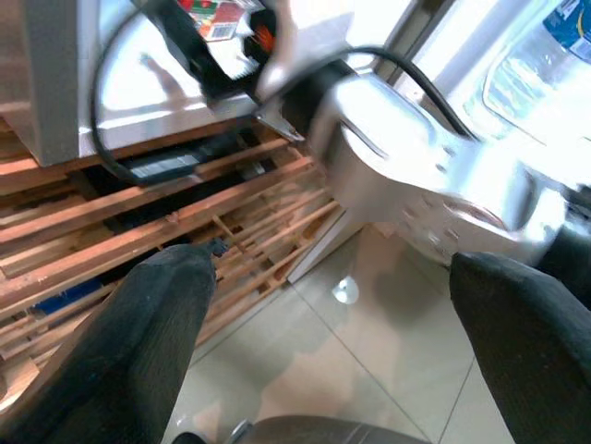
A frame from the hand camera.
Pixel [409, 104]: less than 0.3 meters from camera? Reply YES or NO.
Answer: YES.
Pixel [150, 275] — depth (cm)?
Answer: 7.3 centimeters.
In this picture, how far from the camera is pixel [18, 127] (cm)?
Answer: 20.1 centimeters.
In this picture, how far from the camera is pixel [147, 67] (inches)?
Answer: 8.9 inches.
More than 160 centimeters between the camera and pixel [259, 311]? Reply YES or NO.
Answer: NO.
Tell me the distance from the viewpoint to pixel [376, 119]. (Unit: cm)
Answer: 18.0 centimeters.
